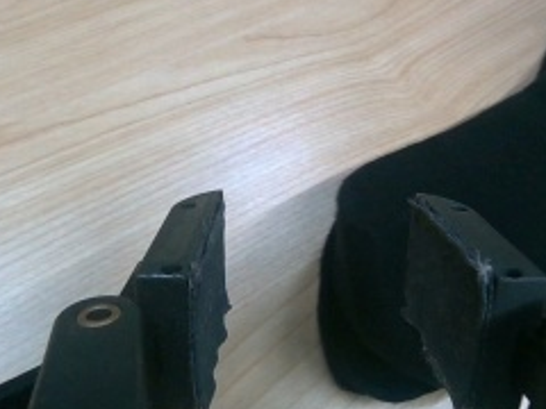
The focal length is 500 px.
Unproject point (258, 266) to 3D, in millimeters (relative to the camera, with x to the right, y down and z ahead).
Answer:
(-5, 21, 163)

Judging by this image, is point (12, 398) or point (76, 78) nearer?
point (12, 398)

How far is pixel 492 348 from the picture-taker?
76 mm

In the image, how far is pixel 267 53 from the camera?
0.696 feet

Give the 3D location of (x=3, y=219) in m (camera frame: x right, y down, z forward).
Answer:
(-0.083, 0.005, 0.151)

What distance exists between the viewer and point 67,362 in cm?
6.2

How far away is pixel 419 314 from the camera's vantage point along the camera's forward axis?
98 millimetres

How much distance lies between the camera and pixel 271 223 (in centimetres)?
17.2

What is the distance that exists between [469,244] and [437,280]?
1.1 centimetres

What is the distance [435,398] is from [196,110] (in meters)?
0.131

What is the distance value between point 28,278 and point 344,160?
0.118 m

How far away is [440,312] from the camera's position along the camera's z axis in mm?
89

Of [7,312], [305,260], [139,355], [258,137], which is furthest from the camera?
[258,137]

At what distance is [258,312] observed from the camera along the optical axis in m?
0.155

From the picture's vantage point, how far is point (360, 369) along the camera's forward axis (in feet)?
0.500

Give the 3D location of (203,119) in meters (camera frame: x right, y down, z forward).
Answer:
(-0.026, -0.032, 0.187)

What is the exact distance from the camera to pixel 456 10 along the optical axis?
0.855ft

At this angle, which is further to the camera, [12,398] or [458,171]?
[458,171]

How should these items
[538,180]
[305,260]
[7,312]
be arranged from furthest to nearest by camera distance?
1. [538,180]
2. [305,260]
3. [7,312]

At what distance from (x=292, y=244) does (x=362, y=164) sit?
0.048m

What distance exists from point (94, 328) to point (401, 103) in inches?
7.07

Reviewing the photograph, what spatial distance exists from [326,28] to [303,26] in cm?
1.1

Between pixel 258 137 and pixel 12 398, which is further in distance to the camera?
pixel 258 137
